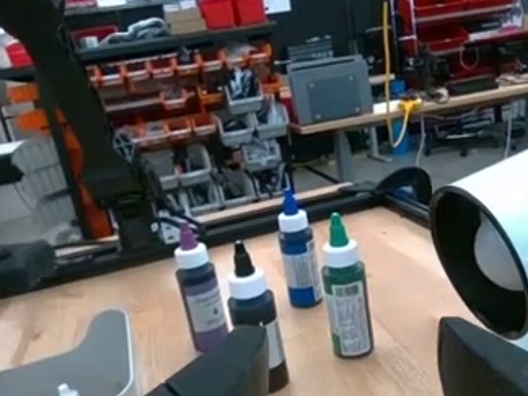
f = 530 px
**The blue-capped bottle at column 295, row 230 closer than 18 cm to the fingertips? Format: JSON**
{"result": false}

